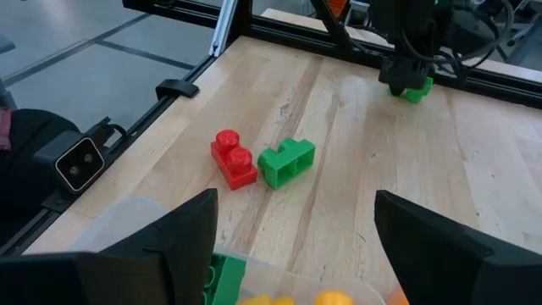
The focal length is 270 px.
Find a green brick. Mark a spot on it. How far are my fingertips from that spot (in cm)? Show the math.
Where the fingertips would meet: pixel (298, 200), depth ≈ 10.9 cm
Green brick: pixel (283, 163), depth ≈ 29.3 cm
Ahead = object depth - fingertip depth = 29.3 - 10.9 = 18.4 cm
Right of the fingertips ≈ 0.1 cm
Down from the fingertips ≈ -0.8 cm
Total distance = sqrt(ahead^2 + right^2 + down^2) = sqrt(18.4^2 + 0.1^2 + (-0.8)^2) = 18.4 cm
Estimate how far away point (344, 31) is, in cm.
51.1
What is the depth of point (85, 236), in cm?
17.4
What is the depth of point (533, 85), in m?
0.518
